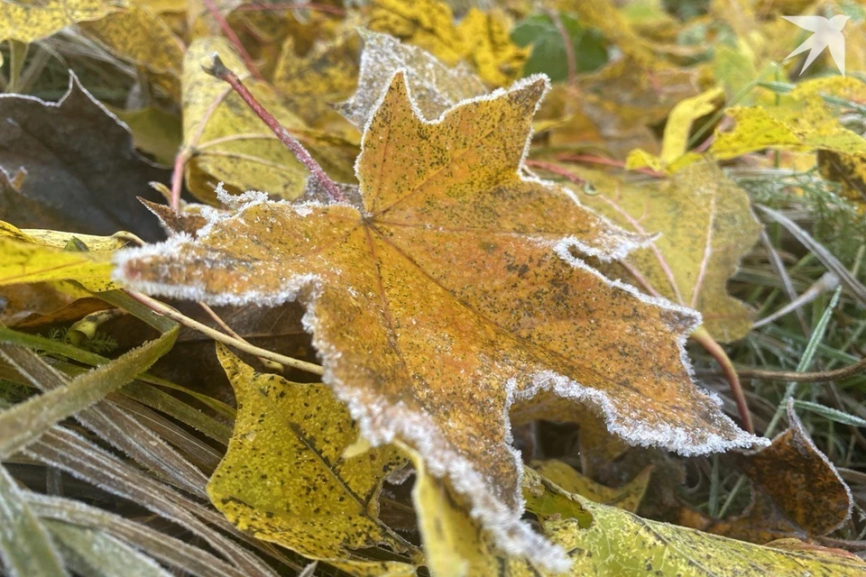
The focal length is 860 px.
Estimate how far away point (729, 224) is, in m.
0.174
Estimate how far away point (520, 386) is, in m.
0.119
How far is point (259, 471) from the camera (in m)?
0.117
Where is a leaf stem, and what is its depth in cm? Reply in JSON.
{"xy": [223, 336], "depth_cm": 12.6}
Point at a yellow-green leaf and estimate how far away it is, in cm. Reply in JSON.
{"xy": [687, 240], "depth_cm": 17.2}
